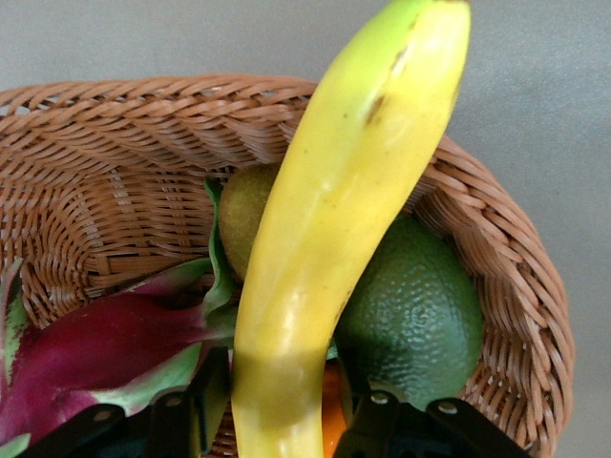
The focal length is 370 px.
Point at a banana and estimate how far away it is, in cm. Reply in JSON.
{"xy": [380, 107], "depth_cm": 9.9}
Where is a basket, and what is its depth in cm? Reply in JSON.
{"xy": [107, 161], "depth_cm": 20.6}
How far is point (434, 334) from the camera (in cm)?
14.0
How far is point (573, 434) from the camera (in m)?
0.21
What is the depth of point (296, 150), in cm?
11.5
